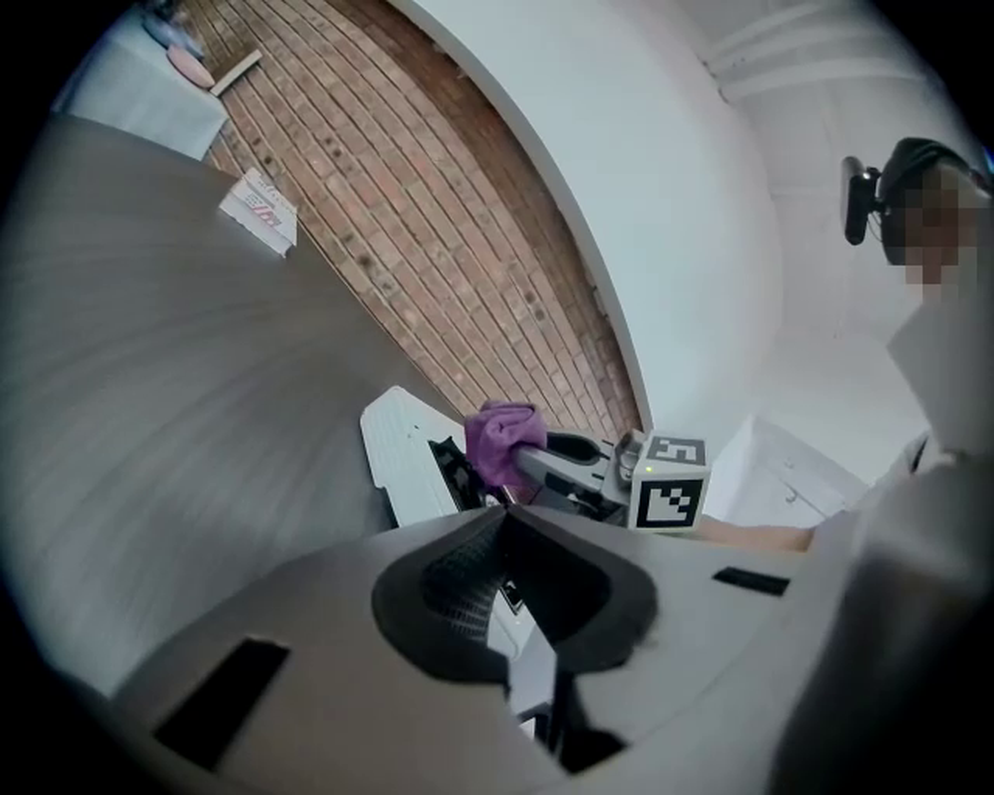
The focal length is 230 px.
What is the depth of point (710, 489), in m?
1.160
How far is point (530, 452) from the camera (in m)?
0.237
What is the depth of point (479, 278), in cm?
69.2
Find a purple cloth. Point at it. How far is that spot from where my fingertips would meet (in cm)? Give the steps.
Where the fingertips would meet: pixel (517, 501), depth: about 11.0 cm
Purple cloth: pixel (502, 426), depth: about 23.7 cm
Forward = object depth - fingertip depth = 23.7 - 11.0 = 12.7 cm
Right of the fingertips: about -0.6 cm
Down from the fingertips: about -2.0 cm
Straight-line distance = sqrt(forward^2 + right^2 + down^2) = sqrt(12.7^2 + (-0.6)^2 + (-2.0)^2) = 12.9 cm
